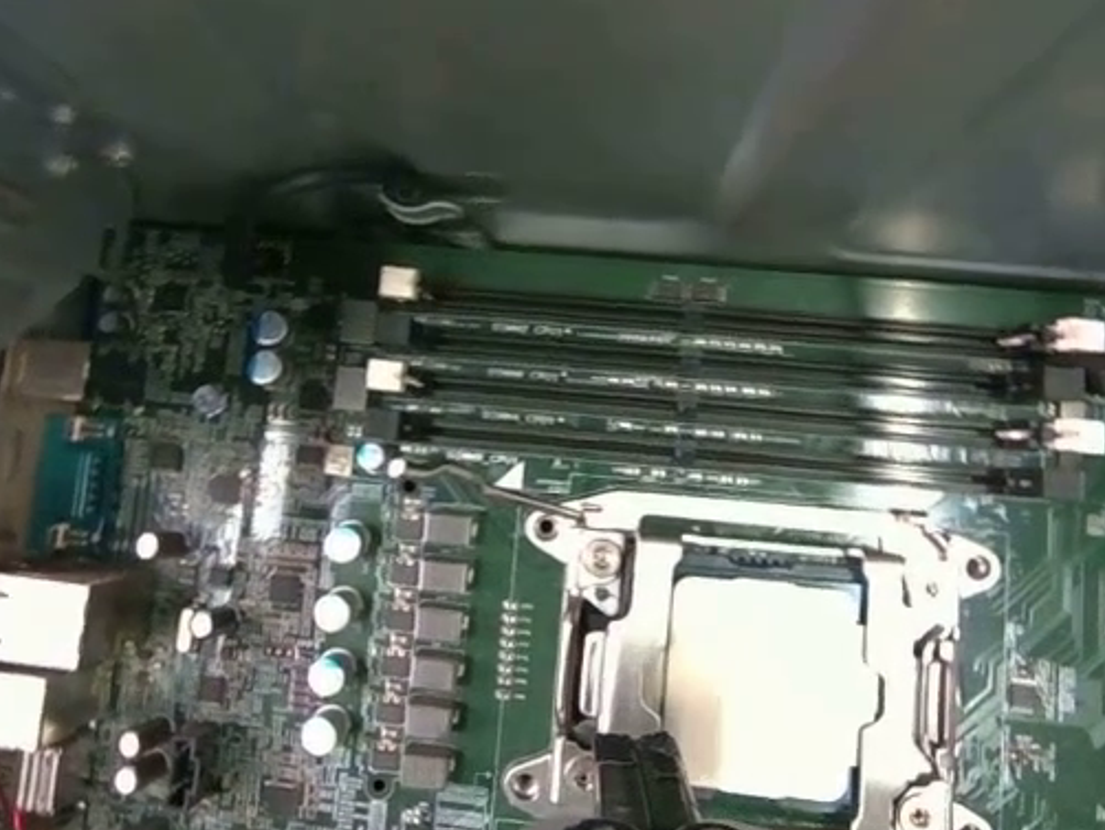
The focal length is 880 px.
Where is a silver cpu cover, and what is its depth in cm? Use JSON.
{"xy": [782, 635], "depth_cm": 18.6}
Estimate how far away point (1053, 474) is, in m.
0.186
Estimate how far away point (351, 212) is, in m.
0.193
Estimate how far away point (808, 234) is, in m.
0.182
